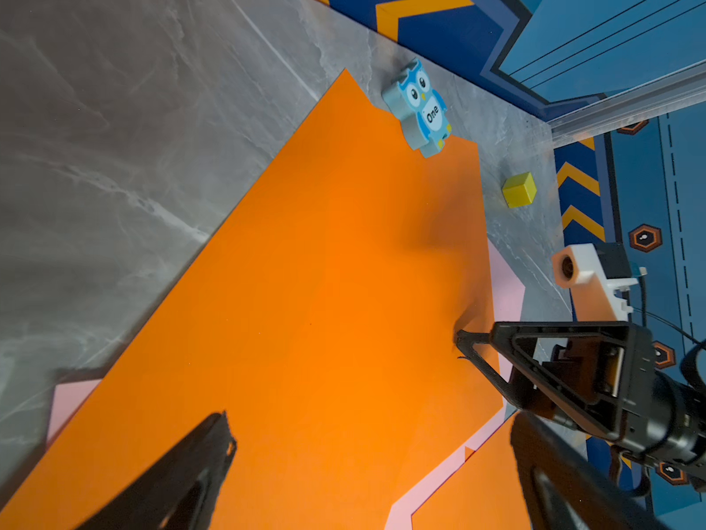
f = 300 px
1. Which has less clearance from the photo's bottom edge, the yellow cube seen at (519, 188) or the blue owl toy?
The yellow cube
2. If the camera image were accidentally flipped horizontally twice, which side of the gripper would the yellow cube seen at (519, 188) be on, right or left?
Right
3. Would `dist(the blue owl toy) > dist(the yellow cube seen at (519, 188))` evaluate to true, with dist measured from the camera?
No
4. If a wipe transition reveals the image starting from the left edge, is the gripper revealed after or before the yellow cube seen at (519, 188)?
Before
